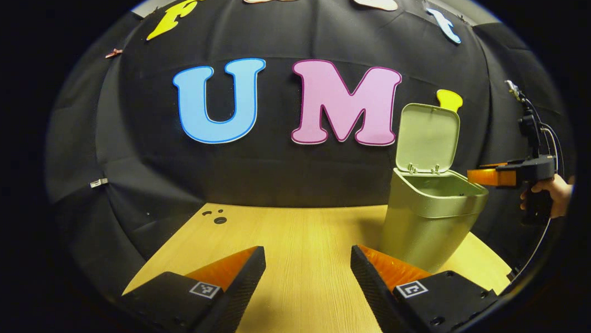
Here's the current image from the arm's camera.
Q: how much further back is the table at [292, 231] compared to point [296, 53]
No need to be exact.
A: 13 cm
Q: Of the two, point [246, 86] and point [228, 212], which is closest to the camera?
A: point [246, 86]
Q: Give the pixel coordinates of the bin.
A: [431, 209]
